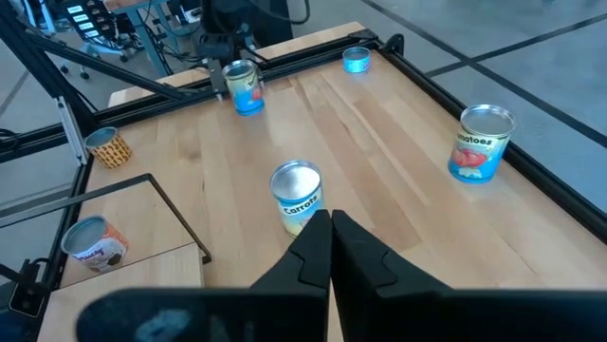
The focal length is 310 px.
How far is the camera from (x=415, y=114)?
0.598 metres

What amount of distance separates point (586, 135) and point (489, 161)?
1.670m

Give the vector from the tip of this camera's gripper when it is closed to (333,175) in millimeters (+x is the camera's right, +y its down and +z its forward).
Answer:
(39, -11, 415)

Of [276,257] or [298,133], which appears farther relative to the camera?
[298,133]

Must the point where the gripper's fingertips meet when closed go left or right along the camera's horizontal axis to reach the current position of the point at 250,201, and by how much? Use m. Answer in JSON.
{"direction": "left", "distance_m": 0.099}

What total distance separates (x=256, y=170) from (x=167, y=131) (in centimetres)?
27.2

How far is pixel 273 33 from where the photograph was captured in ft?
8.145

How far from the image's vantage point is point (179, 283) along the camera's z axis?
0.378 metres

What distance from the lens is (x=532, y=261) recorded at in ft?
1.235

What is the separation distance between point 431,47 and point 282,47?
2.024 metres

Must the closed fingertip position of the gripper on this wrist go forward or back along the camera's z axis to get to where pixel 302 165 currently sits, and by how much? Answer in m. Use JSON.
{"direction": "forward", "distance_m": 0.304}

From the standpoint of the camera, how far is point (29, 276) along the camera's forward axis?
426 mm

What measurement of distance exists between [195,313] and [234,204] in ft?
1.612

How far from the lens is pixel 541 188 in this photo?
1.447 feet

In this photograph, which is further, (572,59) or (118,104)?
(572,59)

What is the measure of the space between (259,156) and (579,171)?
5.301ft

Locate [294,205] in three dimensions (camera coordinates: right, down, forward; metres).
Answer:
(-0.012, 0.043, 0.386)

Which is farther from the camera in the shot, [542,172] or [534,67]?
[534,67]

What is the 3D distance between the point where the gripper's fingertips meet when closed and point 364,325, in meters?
0.041

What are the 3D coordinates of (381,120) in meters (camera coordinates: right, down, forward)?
(0.152, -0.100, 0.603)

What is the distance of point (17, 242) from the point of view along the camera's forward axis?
52.6 centimetres

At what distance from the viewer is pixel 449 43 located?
97.15 inches

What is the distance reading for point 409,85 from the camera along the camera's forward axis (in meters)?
0.664

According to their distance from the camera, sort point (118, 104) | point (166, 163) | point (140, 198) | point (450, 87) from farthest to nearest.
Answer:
1. point (450, 87)
2. point (118, 104)
3. point (166, 163)
4. point (140, 198)

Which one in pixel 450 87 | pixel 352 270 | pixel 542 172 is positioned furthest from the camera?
pixel 450 87

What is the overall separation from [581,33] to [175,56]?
316.3 centimetres

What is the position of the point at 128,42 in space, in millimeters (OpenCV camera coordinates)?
(-1690, -1237, 2934)
